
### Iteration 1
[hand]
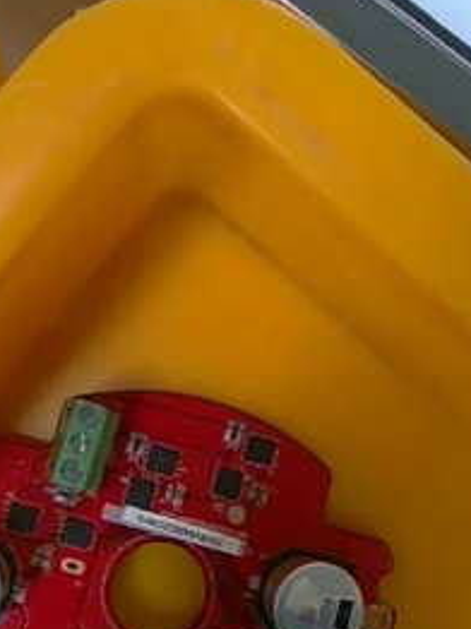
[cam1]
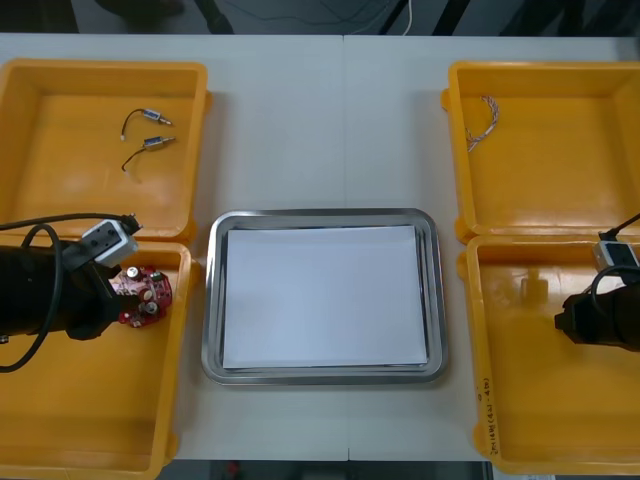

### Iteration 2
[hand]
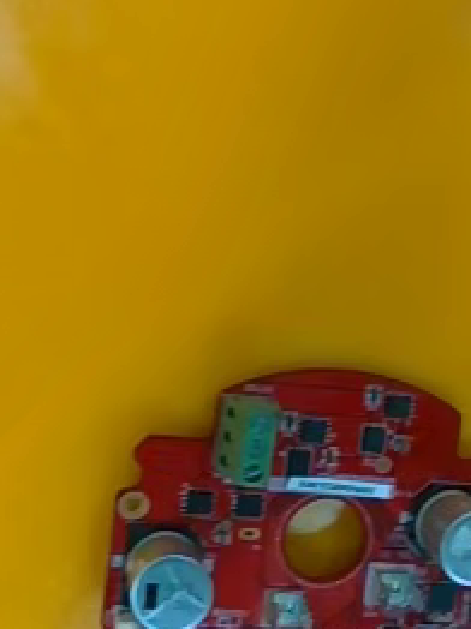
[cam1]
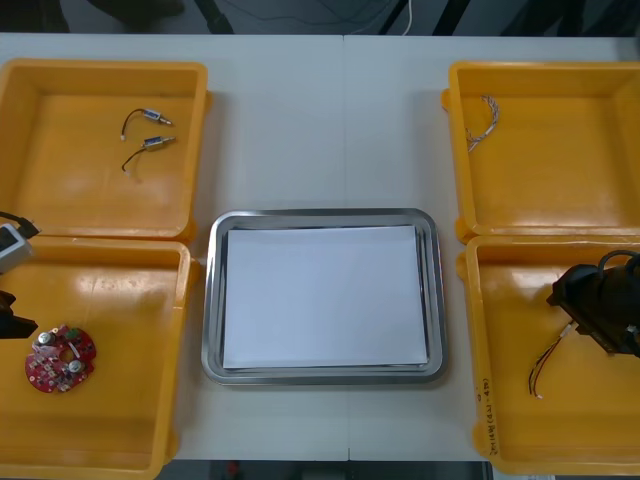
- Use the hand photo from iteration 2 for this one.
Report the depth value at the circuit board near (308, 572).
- 20.8 cm
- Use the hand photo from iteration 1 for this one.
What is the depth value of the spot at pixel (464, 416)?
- 18.4 cm
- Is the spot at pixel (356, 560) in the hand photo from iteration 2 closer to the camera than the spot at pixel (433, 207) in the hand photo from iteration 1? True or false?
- False
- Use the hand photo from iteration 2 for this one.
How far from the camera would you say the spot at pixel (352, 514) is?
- 20.8 cm
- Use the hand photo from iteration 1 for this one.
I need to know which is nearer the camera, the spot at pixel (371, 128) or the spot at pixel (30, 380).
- The spot at pixel (371, 128)
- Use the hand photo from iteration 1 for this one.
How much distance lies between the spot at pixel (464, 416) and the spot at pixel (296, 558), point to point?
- 4.2 cm
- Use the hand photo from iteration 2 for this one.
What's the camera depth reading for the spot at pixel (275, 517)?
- 20.1 cm
